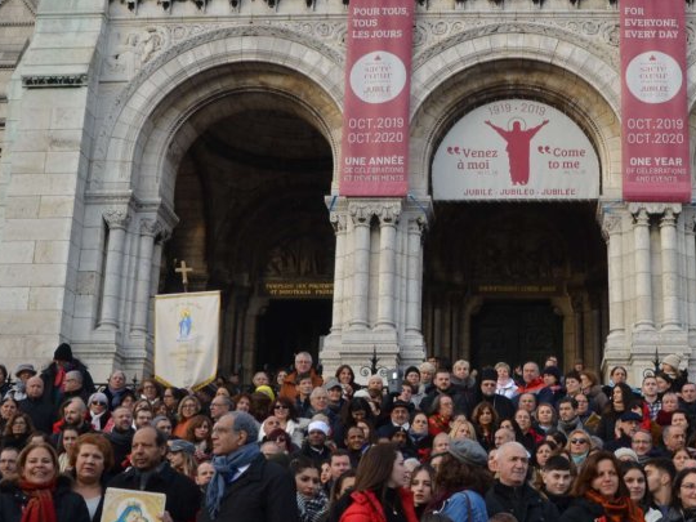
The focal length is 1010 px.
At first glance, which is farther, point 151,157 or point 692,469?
point 151,157

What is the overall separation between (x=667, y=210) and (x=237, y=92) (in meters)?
8.44

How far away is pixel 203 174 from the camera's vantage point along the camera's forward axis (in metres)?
24.0

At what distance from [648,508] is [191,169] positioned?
57.4 feet

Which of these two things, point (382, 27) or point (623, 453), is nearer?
point (623, 453)

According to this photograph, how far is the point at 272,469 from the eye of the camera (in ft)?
22.5

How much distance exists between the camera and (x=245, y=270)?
24725 millimetres

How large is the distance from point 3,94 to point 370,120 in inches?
594

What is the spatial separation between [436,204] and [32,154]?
24.7 feet

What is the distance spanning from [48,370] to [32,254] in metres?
4.61

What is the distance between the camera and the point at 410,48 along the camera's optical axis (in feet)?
62.2

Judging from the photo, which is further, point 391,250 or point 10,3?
point 10,3

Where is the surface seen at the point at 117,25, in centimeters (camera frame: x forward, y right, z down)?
(2054, -424, -441)

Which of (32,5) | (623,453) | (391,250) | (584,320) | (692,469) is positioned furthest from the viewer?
(32,5)

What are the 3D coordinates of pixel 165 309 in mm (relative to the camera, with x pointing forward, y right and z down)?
(16402, -2778, 787)

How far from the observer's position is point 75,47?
20208 millimetres

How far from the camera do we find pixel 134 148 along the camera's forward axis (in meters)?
19.8

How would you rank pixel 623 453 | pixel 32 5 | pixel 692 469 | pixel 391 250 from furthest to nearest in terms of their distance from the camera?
pixel 32 5, pixel 391 250, pixel 623 453, pixel 692 469

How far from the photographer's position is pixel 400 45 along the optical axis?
62.2 feet

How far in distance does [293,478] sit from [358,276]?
10819 mm

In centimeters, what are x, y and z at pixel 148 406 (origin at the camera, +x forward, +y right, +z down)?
(1326, -247, 186)

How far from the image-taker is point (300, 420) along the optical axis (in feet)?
40.2

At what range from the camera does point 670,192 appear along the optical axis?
1735 centimetres
